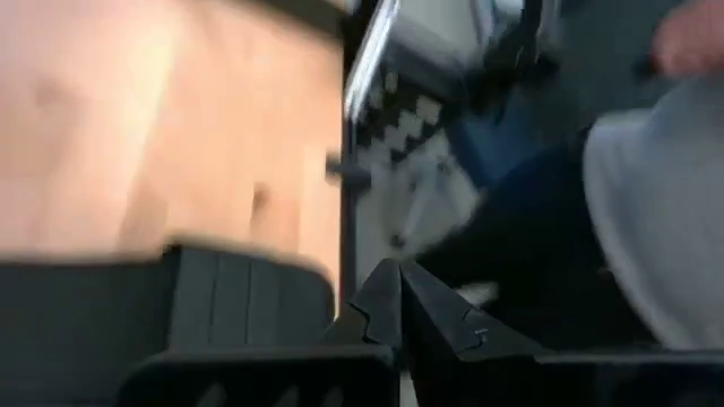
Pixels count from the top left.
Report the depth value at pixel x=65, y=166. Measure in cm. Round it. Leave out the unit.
27

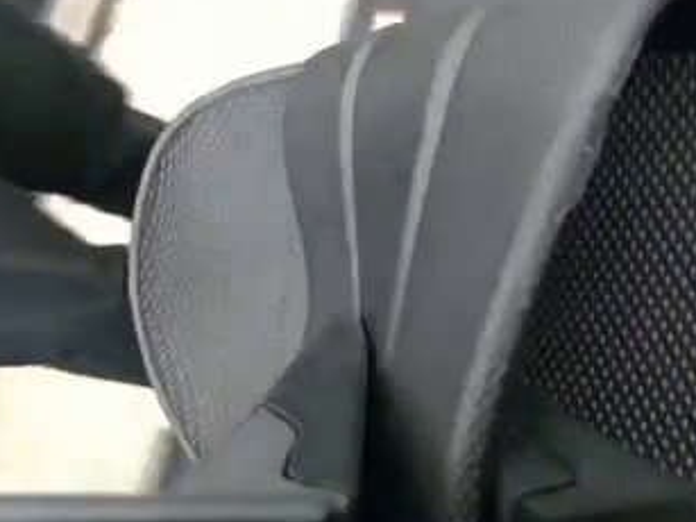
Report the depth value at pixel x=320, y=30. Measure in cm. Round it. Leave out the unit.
147

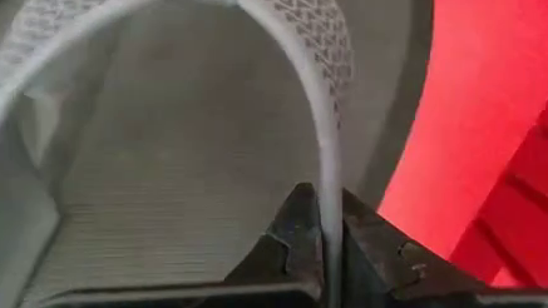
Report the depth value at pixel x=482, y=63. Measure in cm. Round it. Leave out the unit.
22

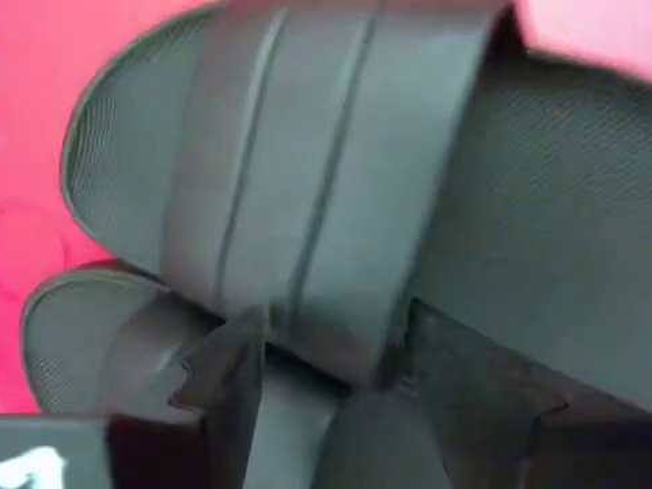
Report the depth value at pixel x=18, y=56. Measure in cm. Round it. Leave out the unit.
18

